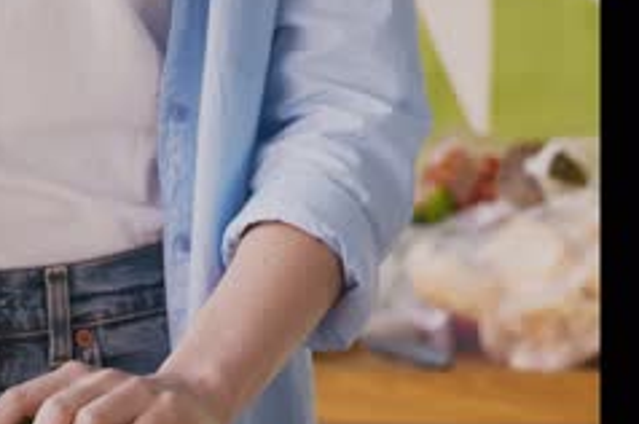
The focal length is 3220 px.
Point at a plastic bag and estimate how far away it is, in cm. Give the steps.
Location: (519, 277)
Opposite edges: (414, 242), (597, 304)
Size in the image = √((597 - 414)² + (304 - 242)²) = 193 px
Physical size ≈ 20.4 cm
Distance = focal length · physical size / size in the image = 3220 · 20.4 / 193 = 340.4 cm
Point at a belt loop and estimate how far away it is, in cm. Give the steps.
Location: (57, 315)
Opposite edges: (55, 267), (63, 363)
Size in the image = √((63 - 55)² + (363 - 267)²) = 96 px
Physical size ≈ 6.2 cm
Distance = focal length · physical size / size in the image = 3220 · 6.2 / 96 = 208.0 cm
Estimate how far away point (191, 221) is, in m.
2.060
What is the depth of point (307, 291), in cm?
195.2
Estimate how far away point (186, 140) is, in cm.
208.5
